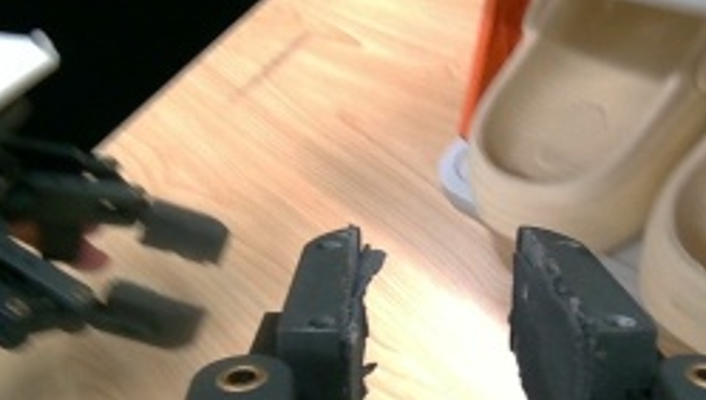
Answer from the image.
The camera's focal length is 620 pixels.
point (180, 106) distance from point (282, 163) (inches): 4.9
less depth (point (282, 163) vs point (330, 265)): point (330, 265)
point (384, 231) distance from lens (inches): 13.1
point (494, 287) camera depth (inches): 11.3
depth of point (307, 307) (inches): 3.1
point (180, 106) camera range (inches): 18.8
camera depth of point (429, 344) (inches): 11.1
